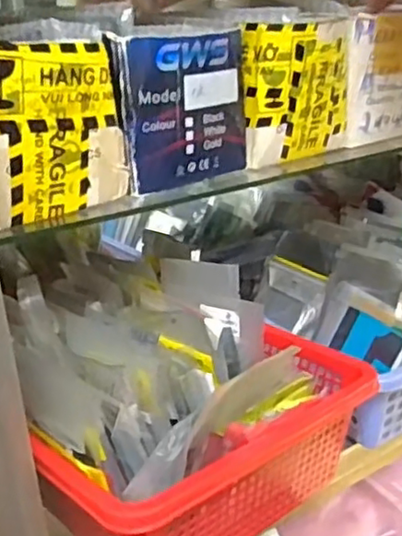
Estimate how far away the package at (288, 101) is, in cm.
46.0
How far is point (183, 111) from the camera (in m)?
0.403
